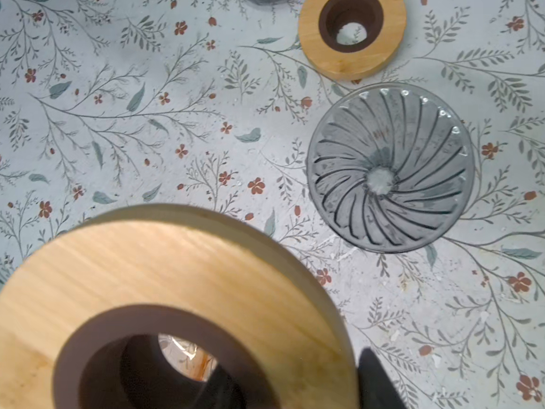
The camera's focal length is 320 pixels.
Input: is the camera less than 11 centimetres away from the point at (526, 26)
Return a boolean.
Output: False
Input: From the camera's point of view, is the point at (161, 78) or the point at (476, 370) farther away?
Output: The point at (161, 78)
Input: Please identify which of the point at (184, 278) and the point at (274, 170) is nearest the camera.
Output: The point at (184, 278)
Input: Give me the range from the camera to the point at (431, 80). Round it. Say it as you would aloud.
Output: Twenty-eight centimetres
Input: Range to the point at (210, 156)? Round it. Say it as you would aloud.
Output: Thirty-four centimetres
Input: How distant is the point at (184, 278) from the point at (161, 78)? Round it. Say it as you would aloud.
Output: Thirty-four centimetres
